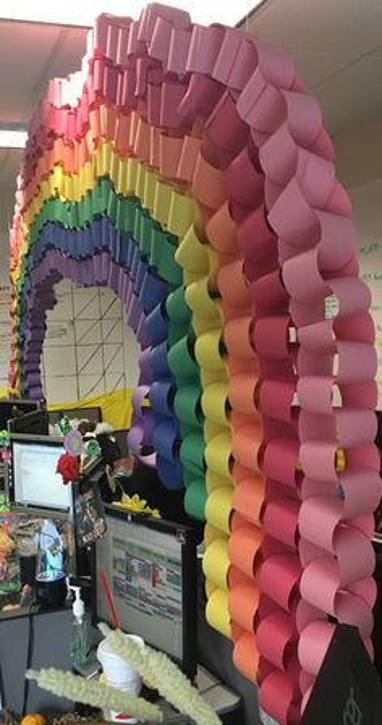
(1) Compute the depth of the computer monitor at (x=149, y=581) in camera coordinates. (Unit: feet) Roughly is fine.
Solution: 9
